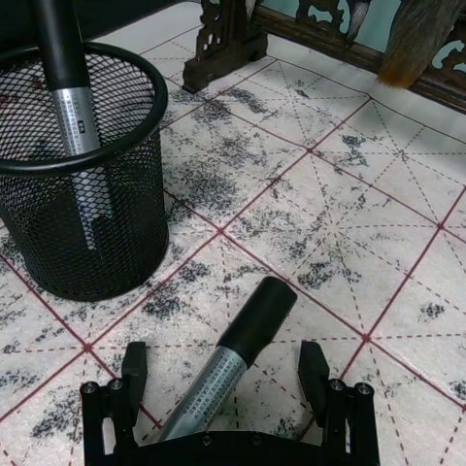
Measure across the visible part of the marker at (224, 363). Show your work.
True span ≈ 1.6 cm
Opposite edges: (211, 354), (241, 375)
Apparent span = sqrt((241 - 211)^2 + (375 - 354)^2) = 37 px
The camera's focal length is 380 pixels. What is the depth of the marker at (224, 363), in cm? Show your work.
Depth = focal length * true span / apparent span = 380 * 1.6 / 37 = 16.4 cm
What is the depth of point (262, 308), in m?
0.184
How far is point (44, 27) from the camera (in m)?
0.160
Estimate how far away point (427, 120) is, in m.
0.308
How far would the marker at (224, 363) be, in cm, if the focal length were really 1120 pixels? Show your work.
Depth = focal length * true span / apparent span = 1120 * 1.6 / 37 = 48.4 cm
